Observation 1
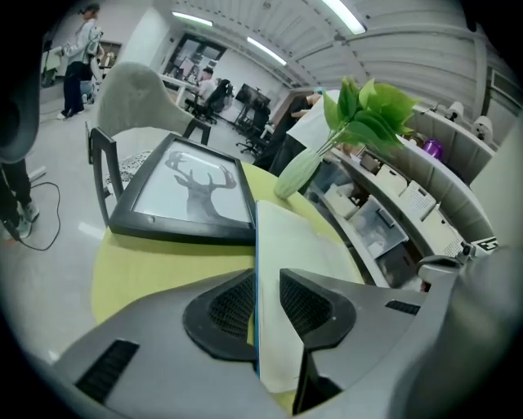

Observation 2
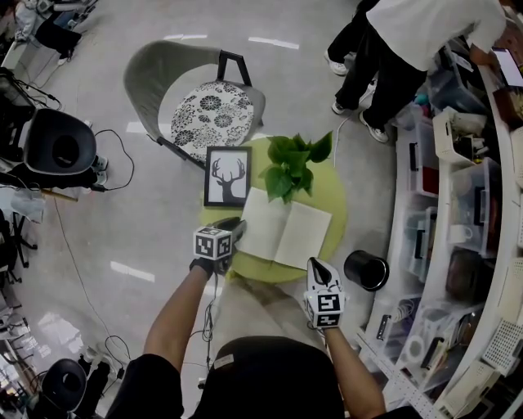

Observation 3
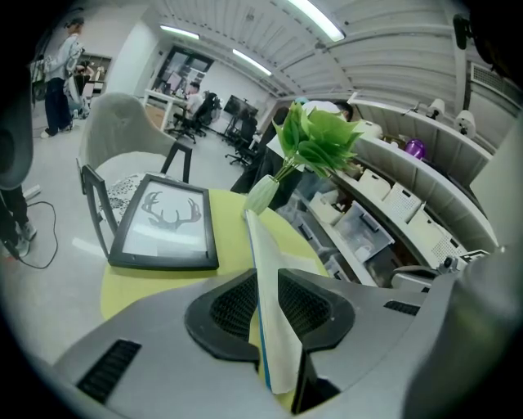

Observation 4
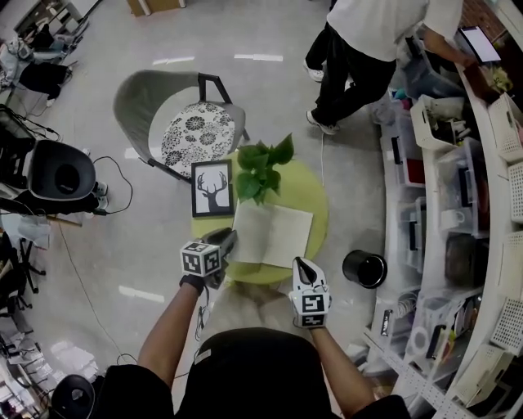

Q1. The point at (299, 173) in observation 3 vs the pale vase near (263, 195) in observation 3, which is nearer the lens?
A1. the pale vase near (263, 195) in observation 3

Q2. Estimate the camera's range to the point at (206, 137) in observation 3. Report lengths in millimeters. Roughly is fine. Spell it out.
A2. three thousand two hundred ninety millimetres

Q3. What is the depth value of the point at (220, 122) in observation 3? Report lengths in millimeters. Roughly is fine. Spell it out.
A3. four thousand one hundred eighty-six millimetres

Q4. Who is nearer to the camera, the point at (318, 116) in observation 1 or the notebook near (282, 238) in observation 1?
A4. the notebook near (282, 238) in observation 1

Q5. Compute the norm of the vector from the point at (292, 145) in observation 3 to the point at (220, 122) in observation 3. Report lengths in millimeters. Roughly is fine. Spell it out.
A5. five thousand five hundred twenty-five millimetres

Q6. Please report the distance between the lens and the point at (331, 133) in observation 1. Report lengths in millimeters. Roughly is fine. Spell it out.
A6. two hundred four millimetres

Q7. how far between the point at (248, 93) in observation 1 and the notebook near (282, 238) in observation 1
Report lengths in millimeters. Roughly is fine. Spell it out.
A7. five thousand five hundred eighty-one millimetres

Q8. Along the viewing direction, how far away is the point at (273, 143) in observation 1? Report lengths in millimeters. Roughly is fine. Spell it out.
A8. one thousand two hundred fifty-six millimetres

